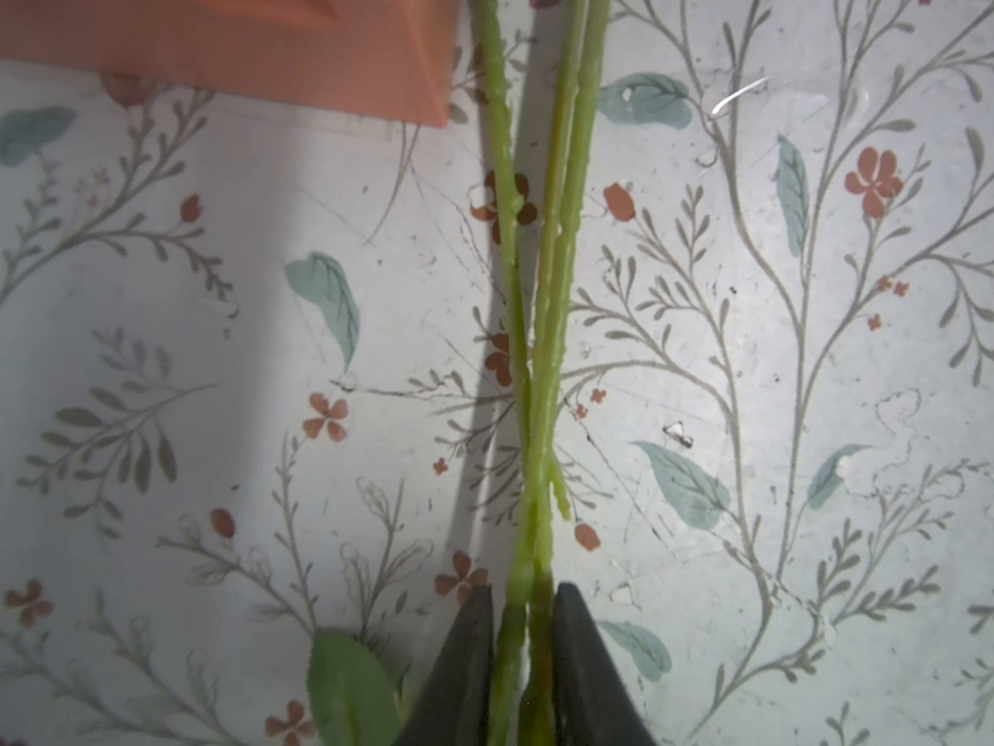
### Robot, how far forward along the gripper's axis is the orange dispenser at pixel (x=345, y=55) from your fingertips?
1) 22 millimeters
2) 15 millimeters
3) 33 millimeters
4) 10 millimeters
3

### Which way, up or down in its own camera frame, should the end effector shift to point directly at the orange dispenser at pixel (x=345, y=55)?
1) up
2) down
1

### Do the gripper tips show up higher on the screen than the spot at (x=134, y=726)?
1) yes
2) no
1

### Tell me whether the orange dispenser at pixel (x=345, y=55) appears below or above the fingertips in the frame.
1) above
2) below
1

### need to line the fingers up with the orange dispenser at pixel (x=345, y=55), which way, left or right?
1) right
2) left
2

